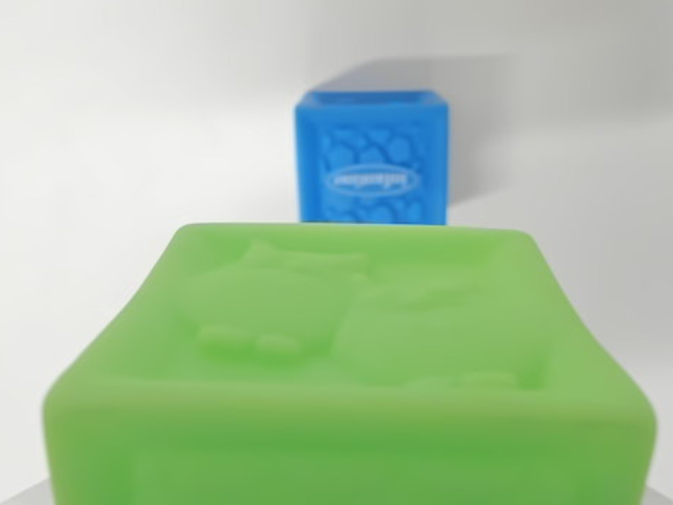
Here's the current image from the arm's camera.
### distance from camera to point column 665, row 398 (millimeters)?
About 335 mm.

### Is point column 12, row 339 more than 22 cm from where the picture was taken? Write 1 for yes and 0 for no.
1

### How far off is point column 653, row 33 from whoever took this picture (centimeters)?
Looks like 28.7 cm.

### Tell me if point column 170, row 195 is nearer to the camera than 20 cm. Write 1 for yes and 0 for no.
0

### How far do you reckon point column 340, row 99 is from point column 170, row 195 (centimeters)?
~9.2 cm

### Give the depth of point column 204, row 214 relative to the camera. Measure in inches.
The camera is 12.5 in from point column 204, row 214.

